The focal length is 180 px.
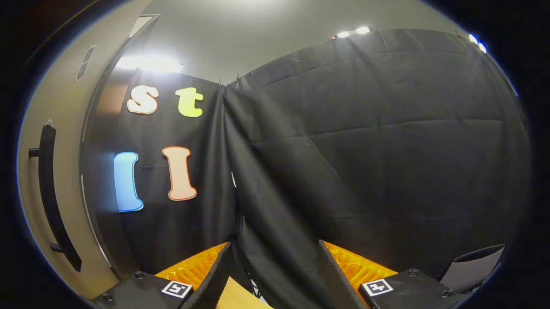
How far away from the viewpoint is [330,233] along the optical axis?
0.559 metres

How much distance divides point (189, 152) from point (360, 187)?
33.42 inches

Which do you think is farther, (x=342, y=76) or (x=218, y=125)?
(x=218, y=125)

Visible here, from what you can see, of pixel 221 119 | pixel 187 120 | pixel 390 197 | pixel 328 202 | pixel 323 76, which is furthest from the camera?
pixel 221 119

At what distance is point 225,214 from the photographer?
0.880 metres

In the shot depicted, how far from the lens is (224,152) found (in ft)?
3.338

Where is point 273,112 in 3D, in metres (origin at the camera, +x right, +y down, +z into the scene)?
(-0.008, -0.239, 0.830)

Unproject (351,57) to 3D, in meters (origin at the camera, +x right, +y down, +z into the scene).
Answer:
(0.348, -0.523, 0.625)

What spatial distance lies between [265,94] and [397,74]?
679 millimetres

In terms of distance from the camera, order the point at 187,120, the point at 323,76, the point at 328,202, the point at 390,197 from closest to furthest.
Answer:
the point at 390,197 < the point at 328,202 < the point at 323,76 < the point at 187,120

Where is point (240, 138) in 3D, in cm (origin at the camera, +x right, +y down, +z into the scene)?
(-19.7, -11.1, 98.3)

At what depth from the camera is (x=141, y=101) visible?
67.4 cm

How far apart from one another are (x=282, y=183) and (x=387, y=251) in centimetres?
53.5

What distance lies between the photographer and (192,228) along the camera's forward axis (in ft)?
2.404

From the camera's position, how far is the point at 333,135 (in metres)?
0.622

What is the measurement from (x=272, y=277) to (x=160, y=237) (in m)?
0.618

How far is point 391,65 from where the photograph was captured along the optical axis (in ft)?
1.649

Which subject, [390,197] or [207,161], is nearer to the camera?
[390,197]

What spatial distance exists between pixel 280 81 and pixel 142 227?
1.062 metres

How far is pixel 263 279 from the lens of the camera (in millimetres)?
705

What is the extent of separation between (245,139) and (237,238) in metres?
0.656

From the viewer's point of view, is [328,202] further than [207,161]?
No

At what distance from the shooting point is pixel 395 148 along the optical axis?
1.556 feet
